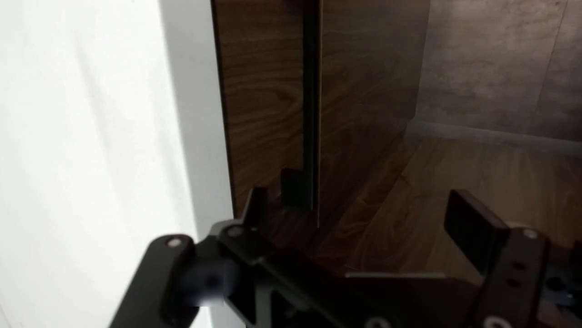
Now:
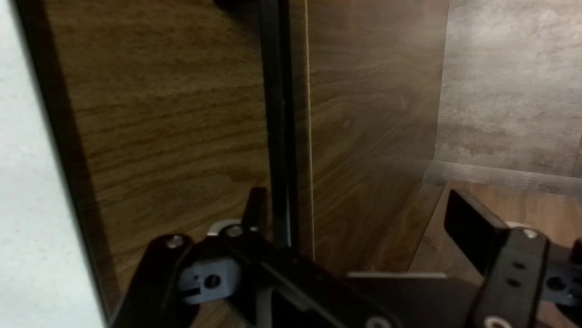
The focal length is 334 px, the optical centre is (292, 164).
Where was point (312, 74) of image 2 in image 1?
[323, 34]
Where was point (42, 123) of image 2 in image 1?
[210, 49]
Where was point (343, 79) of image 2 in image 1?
[343, 39]
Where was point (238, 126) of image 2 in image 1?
[282, 64]
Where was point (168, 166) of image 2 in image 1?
[251, 81]
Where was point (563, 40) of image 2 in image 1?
[529, 15]
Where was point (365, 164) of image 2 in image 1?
[356, 108]
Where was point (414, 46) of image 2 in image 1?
[399, 16]
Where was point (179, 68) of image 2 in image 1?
[258, 26]
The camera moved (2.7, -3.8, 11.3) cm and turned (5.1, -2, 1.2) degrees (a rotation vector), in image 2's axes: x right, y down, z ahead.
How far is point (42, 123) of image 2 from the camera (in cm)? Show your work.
In image 1: (210, 49)
Lens distortion: small
Without the rotation = (210, 49) rotated by (-5.1, 2, -1.2) degrees = (222, 84)
Shift in x = 222 - 42 = 180 px
Pixels from centre = 222 - 292 = -70 px
Depth = (focal length * move right - pixels from centre * move ahead) / shift = (334 * 2.7 - (-70) * 11.3) / 180 = (901.8 - (-791)) / 180 = 1692.8 / 180 = 9.4 cm
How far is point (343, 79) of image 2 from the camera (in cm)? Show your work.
In image 1: (343, 39)
Lens distortion: small
Without the rotation = (343, 39) rotated by (-5.1, 2, -1.2) degrees = (351, 70)
Shift in y = 70 - 79 = -9 px, too small to triangulate
Estimated depth ~ 26.9 cm
